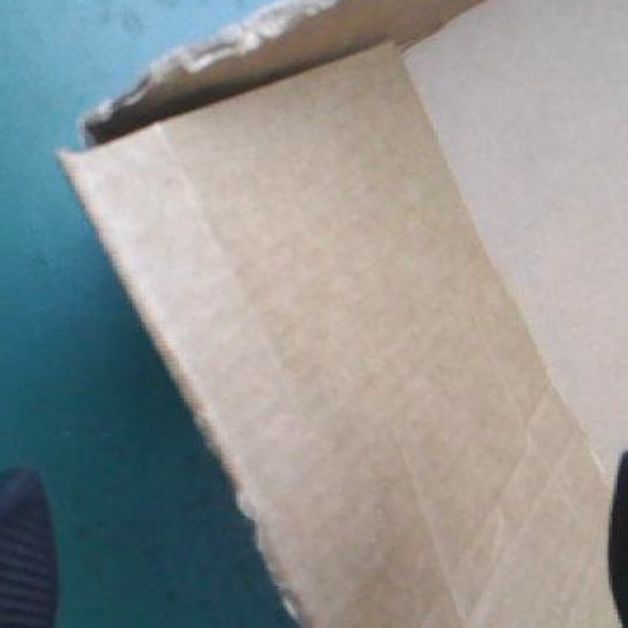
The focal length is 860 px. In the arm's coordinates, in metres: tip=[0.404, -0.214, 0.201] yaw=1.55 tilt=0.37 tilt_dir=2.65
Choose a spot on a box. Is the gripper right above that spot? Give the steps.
Box: at (514, 207)
Spot straight below the gripper: (252, 391)
Gap right in the image ≈ 0.081 m
Gap up in the image ≈ 0.051 m
Image right, in the arm's axes = (cos(yaw), sin(yaw)) = (cos(1.55), sin(1.55)) = (0.021, 1.000)
Image up, in the arm's axes = (-sin(yaw), cos(yaw)) = (-1.000, 0.021)
Move = gap right * image right + gap up * image up = 0.081 * (0.021, 1.000) + 0.051 * (-1.000, 0.021) = (-0.049, 0.082) m
New position = tip + move = (0.404, -0.214) + (-0.049, 0.082) = (0.355, -0.132) m
Distance to move = sqrt((-0.049)^2 + 0.082^2) = 0.096 m
Lined up (within 0.02 m)? 0.096 >= 0.02, so no
